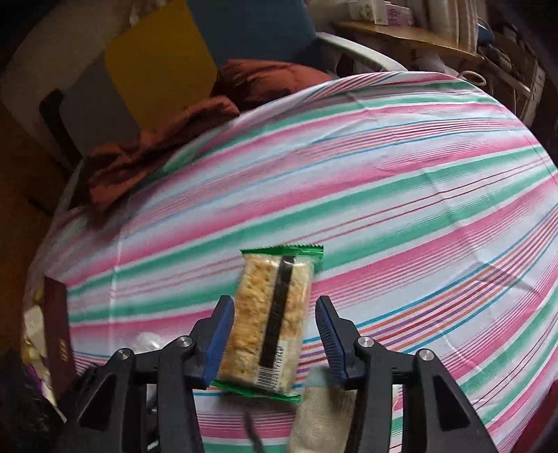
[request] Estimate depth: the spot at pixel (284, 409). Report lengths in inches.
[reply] 4.6
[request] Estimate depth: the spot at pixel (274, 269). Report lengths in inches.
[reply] 5.5
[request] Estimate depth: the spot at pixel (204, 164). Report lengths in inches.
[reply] 9.6
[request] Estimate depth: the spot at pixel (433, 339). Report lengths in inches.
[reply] 4.2
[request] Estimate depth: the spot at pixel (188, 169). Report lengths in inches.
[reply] 9.8
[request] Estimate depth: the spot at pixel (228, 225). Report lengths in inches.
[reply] 7.6
